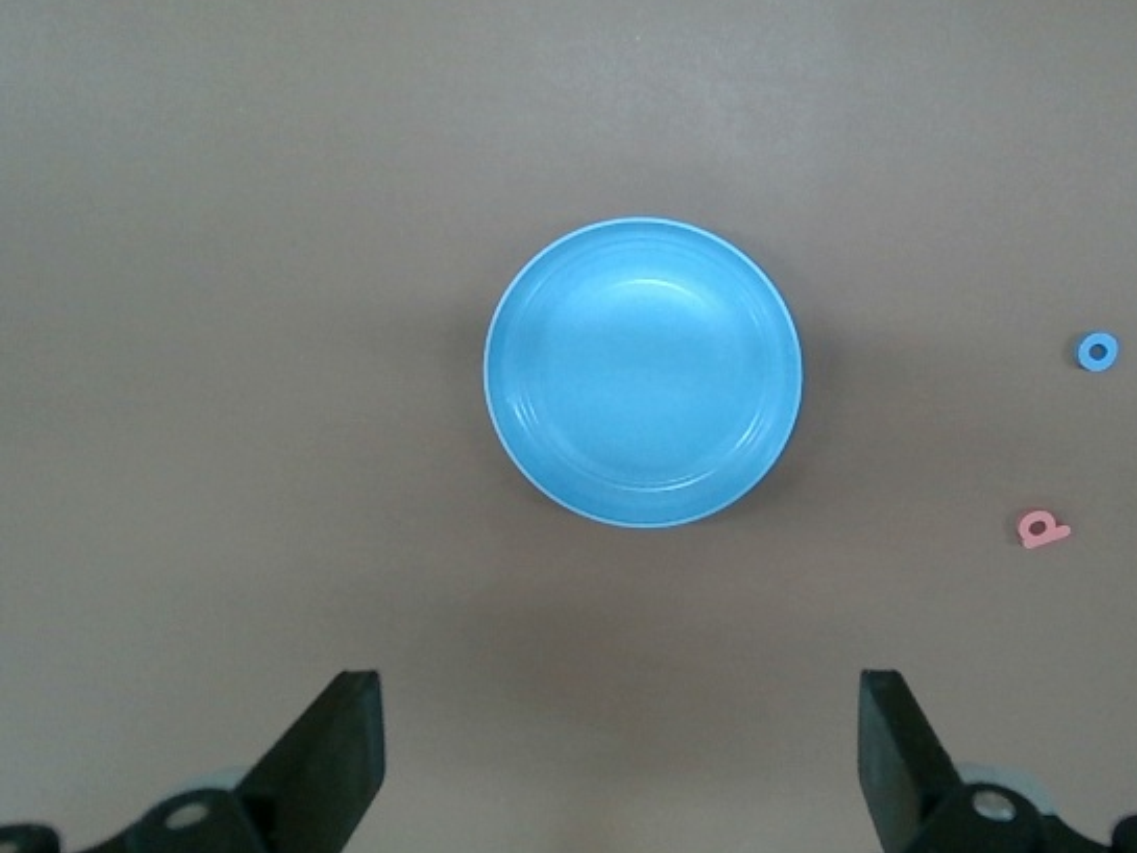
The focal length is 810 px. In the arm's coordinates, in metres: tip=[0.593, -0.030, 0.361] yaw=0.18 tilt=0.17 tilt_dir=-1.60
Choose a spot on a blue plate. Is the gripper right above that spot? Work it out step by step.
Blue plate: pixel (641, 370)
Spot straight below the gripper: (677, 335)
Offset right in the image ≈ -0.024 m
Offset up in the image ≈ -0.022 m
Image right, in the arm's axes = (cos(yaw), sin(yaw)) = (cos(0.18), sin(0.18)) = (0.984, 0.179)
Image up, in the arm's axes = (-sin(yaw), cos(yaw)) = (-0.179, 0.984)
Move = offset right × image right + offset up × image up = -0.024 × (0.984, 0.179) + (-0.022) × (-0.179, 0.984) = (-0.020, -0.026) m
Target = tip + move = (0.593, -0.030) + (-0.020, -0.026) = (0.573, -0.056) m
Distance to move = √((-0.020)² + (-0.026)²) = 0.033 m
Lined up (within 0.02 m)? 0.033 ≥ 0.02, so no
